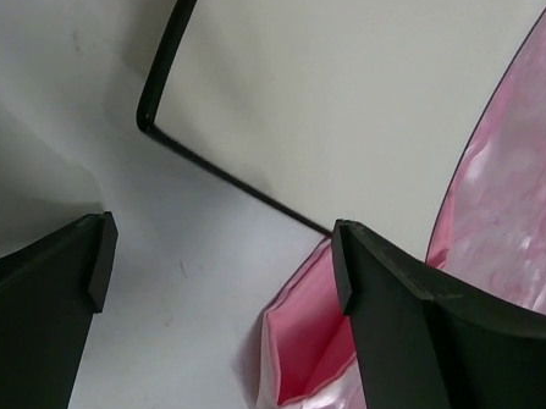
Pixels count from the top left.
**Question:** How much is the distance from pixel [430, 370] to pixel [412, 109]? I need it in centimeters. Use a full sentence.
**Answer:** The vector from pixel [430, 370] to pixel [412, 109] has a length of 20.3 cm.

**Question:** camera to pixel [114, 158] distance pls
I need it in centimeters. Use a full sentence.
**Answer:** In this image, the depth of pixel [114, 158] is roughly 14.8 cm.

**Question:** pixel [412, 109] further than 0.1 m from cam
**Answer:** yes

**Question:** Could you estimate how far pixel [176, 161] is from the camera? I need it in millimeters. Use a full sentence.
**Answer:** In camera coordinates, pixel [176, 161] has a depth of 166 mm.

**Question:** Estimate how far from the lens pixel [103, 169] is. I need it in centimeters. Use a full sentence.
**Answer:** The estimated depth of pixel [103, 169] from the camera is 14.7 cm.

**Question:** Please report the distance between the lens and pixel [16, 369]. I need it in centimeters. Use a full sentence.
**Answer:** Pixel [16, 369] lies at roughly 9.2 cm from the camera.

